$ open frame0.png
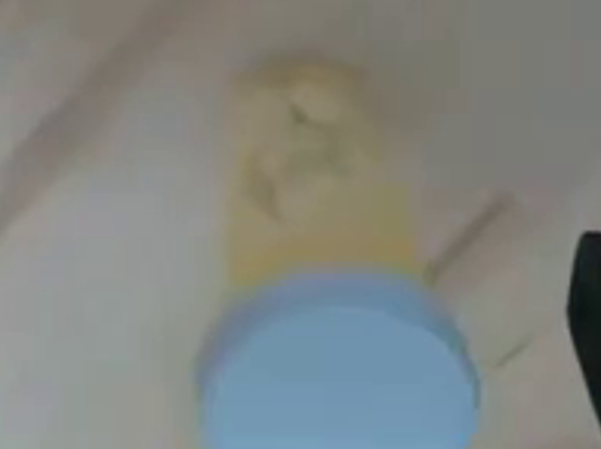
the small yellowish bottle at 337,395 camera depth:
9.8cm
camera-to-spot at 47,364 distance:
17.3cm
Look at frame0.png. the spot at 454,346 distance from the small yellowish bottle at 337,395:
1.2cm
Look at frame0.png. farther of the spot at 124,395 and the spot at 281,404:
the spot at 124,395
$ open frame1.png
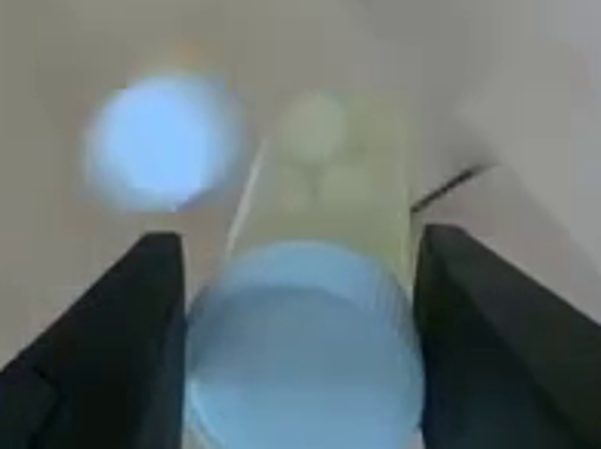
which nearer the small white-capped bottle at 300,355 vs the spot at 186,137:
the small white-capped bottle at 300,355
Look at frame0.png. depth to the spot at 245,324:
9.6cm
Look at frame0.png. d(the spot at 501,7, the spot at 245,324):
7.1cm
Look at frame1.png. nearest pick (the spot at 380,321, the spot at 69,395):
the spot at 69,395
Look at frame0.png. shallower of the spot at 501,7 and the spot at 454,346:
the spot at 454,346
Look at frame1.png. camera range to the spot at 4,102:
29.8cm
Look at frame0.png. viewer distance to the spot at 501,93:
15.1cm
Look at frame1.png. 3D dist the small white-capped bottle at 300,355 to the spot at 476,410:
1.9cm
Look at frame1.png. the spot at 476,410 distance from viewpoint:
8.6cm
